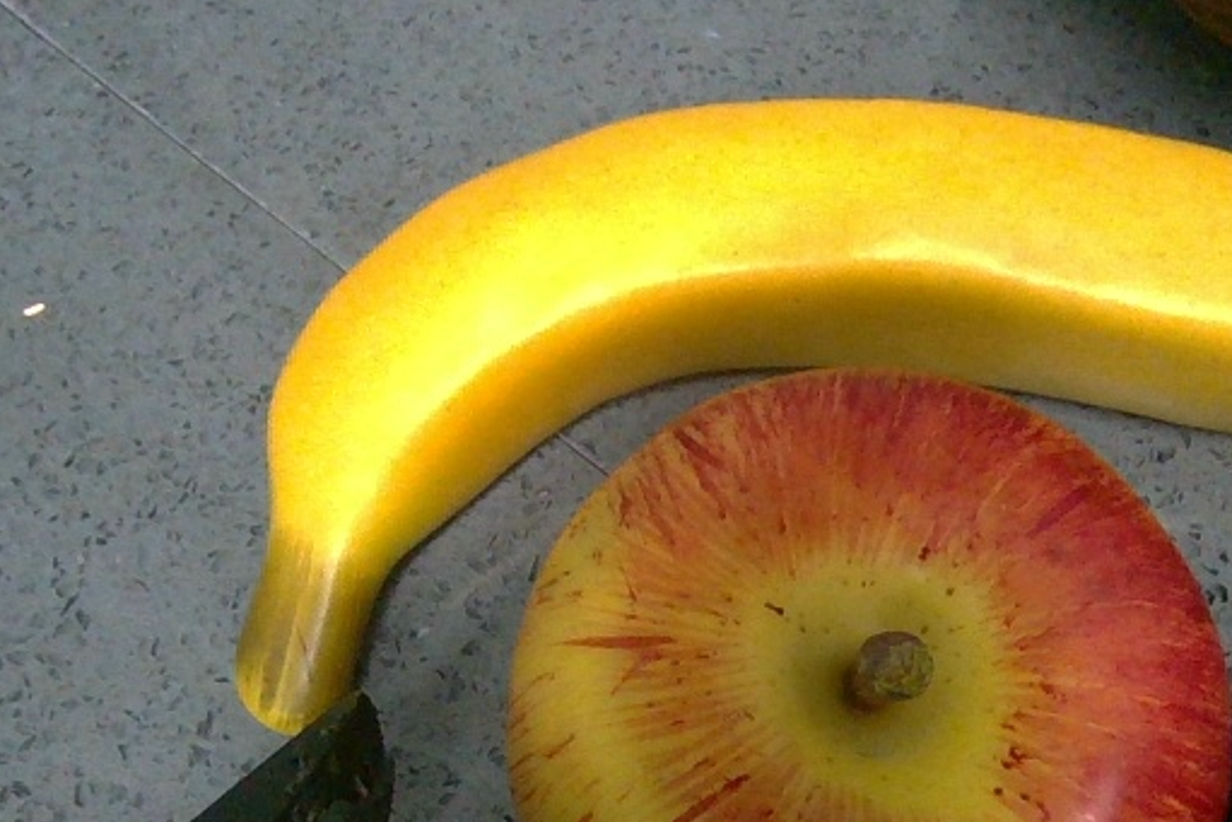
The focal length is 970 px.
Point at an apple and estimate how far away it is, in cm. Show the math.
Location: (869, 702)
Edges: (509, 719), (1230, 719)
Span in the image = 1230 − 509 = 721 px
Real span ≈ 6.2 cm
Distance = focal length × real span / span in the image = 970 × 6.2 / 721 = 8.3 cm
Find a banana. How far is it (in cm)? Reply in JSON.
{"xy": [1074, 261], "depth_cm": 13.0}
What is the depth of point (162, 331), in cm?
18.4
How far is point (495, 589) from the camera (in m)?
0.155
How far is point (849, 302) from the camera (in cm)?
13.8
